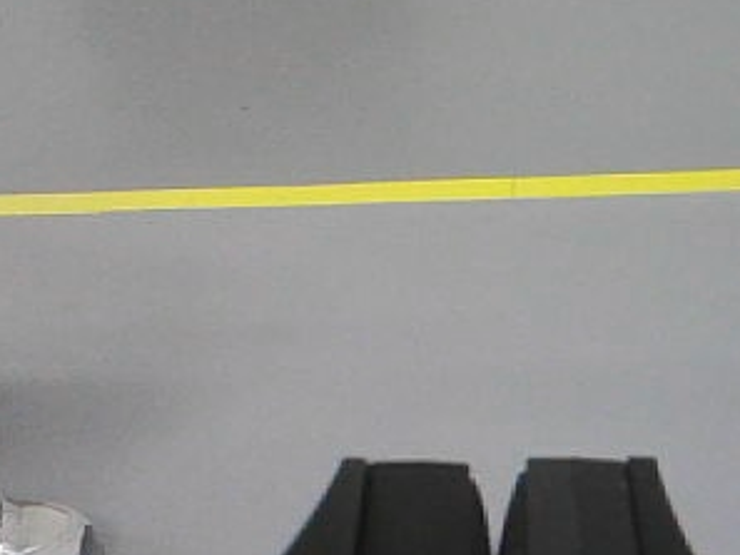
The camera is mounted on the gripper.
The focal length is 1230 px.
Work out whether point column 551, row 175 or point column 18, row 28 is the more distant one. point column 18, row 28
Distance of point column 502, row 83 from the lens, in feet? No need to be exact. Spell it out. seven feet
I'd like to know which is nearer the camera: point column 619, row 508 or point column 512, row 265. point column 619, row 508
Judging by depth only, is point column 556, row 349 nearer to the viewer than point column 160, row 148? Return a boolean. true
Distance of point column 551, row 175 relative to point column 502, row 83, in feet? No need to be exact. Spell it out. one foot
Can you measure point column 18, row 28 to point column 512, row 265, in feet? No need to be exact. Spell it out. four feet
